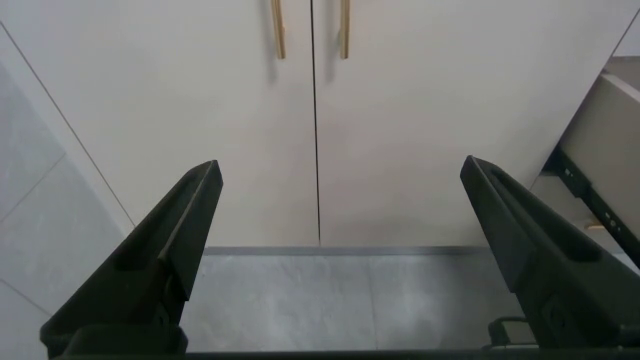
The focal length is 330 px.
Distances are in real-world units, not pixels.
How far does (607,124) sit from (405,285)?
1.545 ft

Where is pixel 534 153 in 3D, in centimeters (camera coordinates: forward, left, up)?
(52.4, -35.1, 5.1)

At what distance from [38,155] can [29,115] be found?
0.059m

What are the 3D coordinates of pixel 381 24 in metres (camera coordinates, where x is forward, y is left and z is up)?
(0.382, -0.074, 0.190)

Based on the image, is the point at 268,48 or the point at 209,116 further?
the point at 209,116

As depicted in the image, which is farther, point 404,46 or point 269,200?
point 269,200

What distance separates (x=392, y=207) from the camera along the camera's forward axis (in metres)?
0.609

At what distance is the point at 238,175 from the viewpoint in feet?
1.792

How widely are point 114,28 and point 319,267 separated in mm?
591

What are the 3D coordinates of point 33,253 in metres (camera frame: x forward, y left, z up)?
(0.475, 0.425, -0.103)

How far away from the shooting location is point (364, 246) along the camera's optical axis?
0.763 metres

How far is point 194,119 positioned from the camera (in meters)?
0.471

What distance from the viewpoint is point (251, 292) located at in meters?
0.728

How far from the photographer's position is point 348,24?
0.376m

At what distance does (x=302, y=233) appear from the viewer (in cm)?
65.4

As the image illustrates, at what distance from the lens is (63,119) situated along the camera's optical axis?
1.540 ft

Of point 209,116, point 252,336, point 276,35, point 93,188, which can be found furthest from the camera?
point 252,336

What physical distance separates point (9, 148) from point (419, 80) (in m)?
0.562

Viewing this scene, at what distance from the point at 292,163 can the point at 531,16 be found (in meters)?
0.370

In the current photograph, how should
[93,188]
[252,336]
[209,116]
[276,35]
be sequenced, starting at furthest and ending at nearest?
1. [252,336]
2. [93,188]
3. [209,116]
4. [276,35]

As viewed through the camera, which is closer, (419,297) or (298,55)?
(298,55)

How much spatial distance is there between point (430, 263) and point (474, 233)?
0.142 m

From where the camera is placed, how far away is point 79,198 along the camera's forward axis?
1.809 feet
